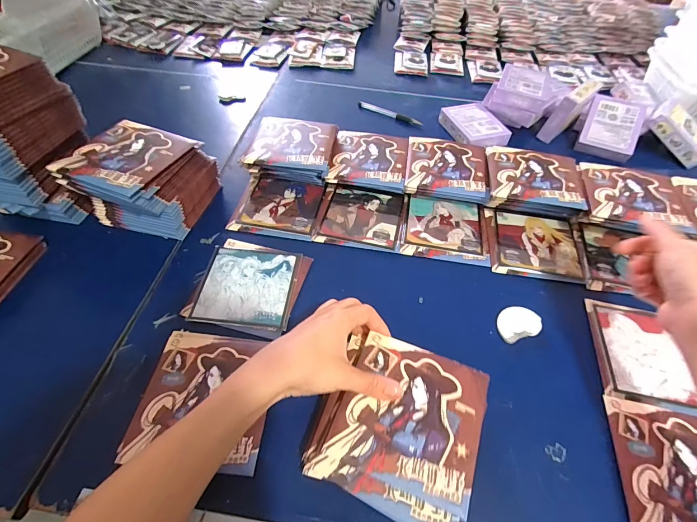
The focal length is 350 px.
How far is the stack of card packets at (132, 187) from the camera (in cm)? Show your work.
Edges: (49, 163), (205, 209)
Actual size ≈ 21.1 cm
Size in pixels = √((205 - 49)² + (209 - 163)²) = 163 px
Distance = focal length · actual size / size in pixels = 350 · 21.1 / 163 = 45.3 cm
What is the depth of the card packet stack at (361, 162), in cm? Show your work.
Edges: (331, 156), (406, 166)
Actual size ≈ 11.7 cm
Size in pixels = √((406 - 331)² + (166 - 156)²) = 76 px
Distance = focal length · actual size / size in pixels = 350 · 11.7 / 76 = 53.9 cm
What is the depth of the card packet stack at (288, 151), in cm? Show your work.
Edges: (242, 155), (328, 168)
Actual size ≈ 13.2 cm
Size in pixels = √((328 - 242)² + (168 - 155)²) = 87 px
Distance = focal length · actual size / size in pixels = 350 · 13.2 / 87 = 53.1 cm
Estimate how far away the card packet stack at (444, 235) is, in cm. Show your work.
Edges: (401, 237), (488, 250)
Actual size ≈ 12.2 cm
Size in pixels = √((488 - 401)² + (250 - 237)²) = 88 px
Distance = focal length · actual size / size in pixels = 350 · 12.2 / 88 = 48.5 cm
